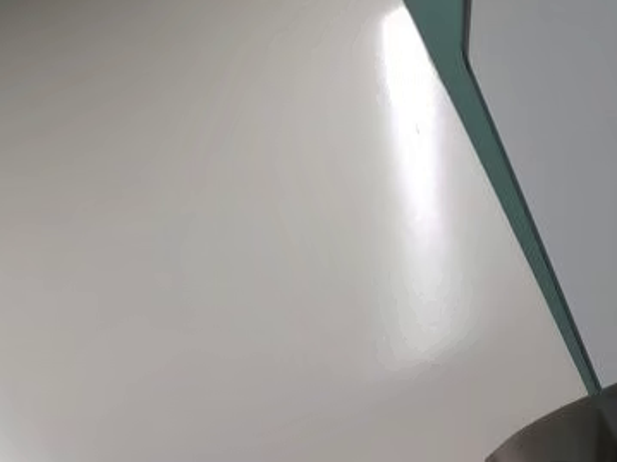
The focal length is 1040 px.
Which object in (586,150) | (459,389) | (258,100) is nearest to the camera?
(586,150)

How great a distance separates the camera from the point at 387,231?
4.649 feet

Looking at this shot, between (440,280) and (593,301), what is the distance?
0.490m

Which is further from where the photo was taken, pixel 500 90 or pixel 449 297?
pixel 449 297

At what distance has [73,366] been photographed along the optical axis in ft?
4.693

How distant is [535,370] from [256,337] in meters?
0.369

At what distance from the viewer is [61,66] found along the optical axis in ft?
5.598

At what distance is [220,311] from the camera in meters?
1.419

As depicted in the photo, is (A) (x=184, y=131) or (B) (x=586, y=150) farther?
(A) (x=184, y=131)

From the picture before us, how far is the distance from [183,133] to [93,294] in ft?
0.920

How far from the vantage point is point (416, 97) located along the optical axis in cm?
151.5

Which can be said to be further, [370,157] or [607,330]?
[370,157]

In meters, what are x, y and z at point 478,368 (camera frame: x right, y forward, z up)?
(0.213, 1.286, -0.172)

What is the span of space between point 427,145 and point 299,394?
40.2 centimetres

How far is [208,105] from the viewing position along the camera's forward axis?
159.8 centimetres

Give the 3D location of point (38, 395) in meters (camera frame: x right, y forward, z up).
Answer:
(-0.358, 1.422, -0.221)

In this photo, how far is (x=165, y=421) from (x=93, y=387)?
11.9 centimetres

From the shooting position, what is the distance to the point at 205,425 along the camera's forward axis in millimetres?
1340

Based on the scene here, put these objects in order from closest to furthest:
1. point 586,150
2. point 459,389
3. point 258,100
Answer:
point 586,150 → point 459,389 → point 258,100

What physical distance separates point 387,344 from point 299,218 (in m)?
0.236

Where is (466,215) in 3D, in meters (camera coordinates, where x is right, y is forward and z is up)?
(0.214, 1.399, 0.021)

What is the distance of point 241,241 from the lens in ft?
4.808

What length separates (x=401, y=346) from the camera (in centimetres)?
132.7
